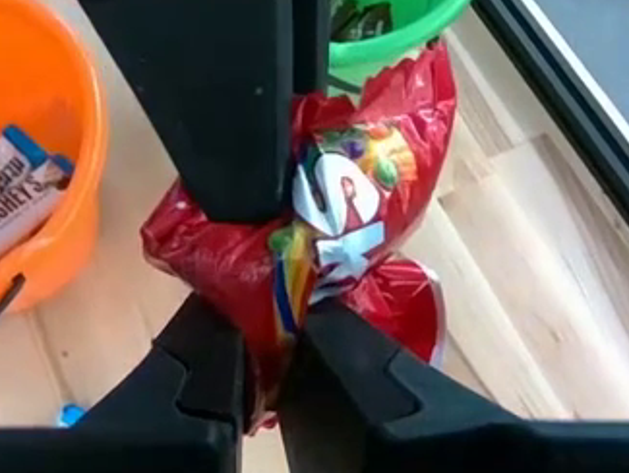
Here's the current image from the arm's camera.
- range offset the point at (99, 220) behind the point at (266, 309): 11.7 inches
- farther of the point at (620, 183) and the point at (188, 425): The point at (620, 183)
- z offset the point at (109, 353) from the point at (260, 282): 10.9 inches
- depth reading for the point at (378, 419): 2.4 inches
